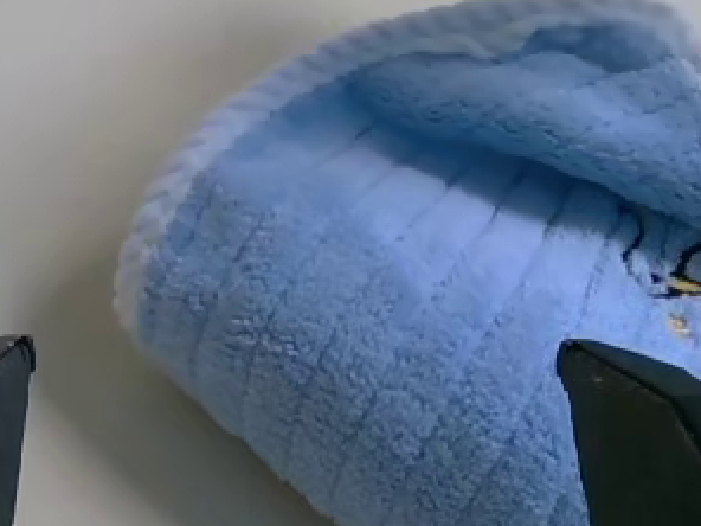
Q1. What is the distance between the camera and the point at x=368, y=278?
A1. 19.9 centimetres

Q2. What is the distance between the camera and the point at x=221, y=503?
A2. 21.1 centimetres

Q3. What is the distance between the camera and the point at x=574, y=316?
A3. 20.6 centimetres

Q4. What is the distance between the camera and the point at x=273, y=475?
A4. 22.0 centimetres

